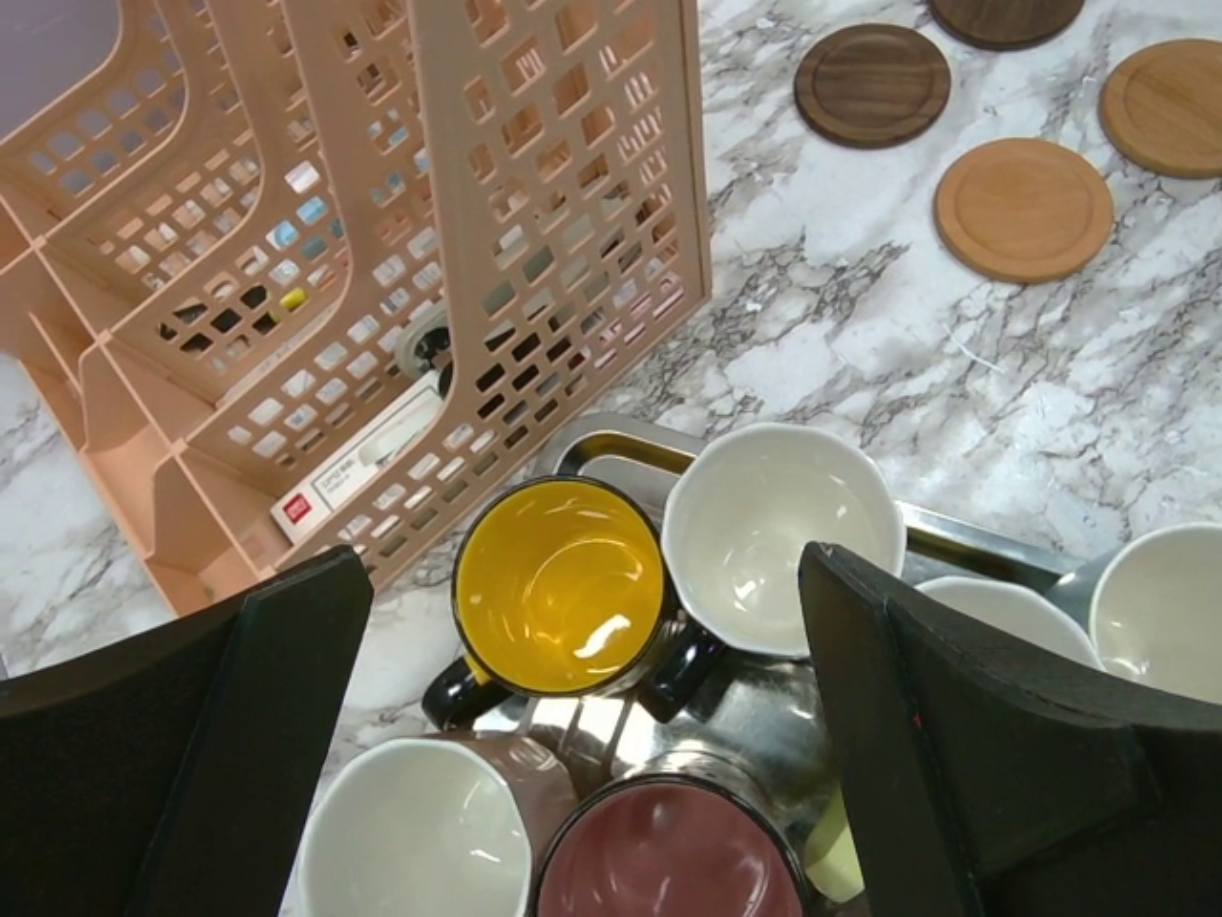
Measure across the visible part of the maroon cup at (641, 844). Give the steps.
True size ~ 7.4 cm
Edge pixels: (550, 844), (787, 844)
Size in pixels = 787 - 550 = 237 px
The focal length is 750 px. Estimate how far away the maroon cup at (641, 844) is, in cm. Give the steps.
Depth = focal length * true size / size in pixels = 750 * 7.4 / 237 = 23.4 cm
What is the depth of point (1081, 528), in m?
0.355
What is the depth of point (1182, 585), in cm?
26.4
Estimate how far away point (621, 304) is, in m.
0.360
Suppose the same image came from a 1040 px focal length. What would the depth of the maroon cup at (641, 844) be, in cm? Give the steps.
Depth = focal length * true size / size in pixels = 1040 * 7.4 / 237 = 32.5 cm
